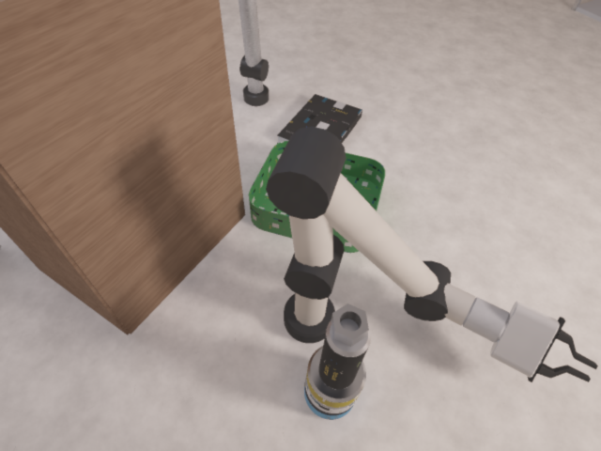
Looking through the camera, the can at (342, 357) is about 0.448 m away.
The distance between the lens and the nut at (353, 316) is 0.458 m.
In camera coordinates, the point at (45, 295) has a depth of 0.736 m.
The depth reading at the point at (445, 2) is 1.616 m.
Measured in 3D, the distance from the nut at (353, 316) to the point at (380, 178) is 0.511 m.
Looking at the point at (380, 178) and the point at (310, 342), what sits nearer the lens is the point at (310, 342).
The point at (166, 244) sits 0.667 m from the camera.
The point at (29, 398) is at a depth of 0.623 m.
